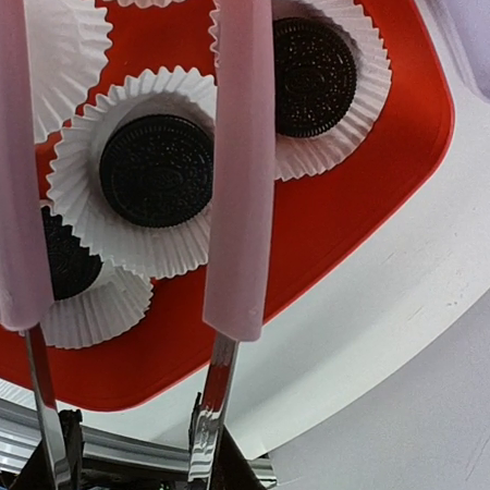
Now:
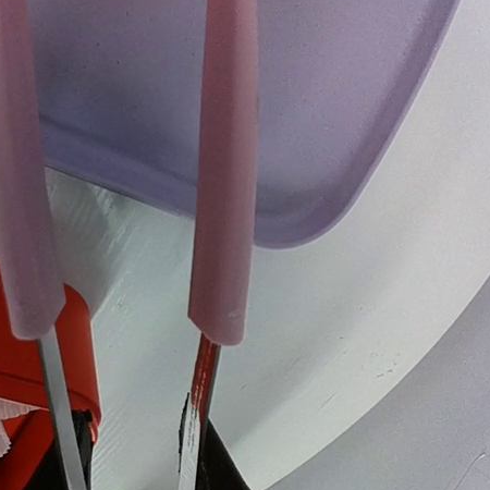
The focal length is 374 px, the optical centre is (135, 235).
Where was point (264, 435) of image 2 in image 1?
[361, 338]
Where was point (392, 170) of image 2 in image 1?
out of view
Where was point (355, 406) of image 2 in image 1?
[419, 337]
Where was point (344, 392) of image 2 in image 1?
[426, 310]
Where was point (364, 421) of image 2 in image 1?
[414, 362]
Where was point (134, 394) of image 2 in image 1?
hidden
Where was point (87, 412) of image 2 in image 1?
on the gripper
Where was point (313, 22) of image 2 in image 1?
out of view
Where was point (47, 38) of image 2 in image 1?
out of view
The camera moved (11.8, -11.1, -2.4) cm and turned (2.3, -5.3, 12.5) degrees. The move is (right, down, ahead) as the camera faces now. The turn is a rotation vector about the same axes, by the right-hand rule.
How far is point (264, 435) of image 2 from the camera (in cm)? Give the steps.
Same point in image 1: (361, 338)
Lens distortion: too large to triangulate
Estimated depth ≈ 25.9 cm
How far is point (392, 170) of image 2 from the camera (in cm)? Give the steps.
Same point in image 1: out of view, so can't triangulate
Estimated depth ≈ 14.7 cm
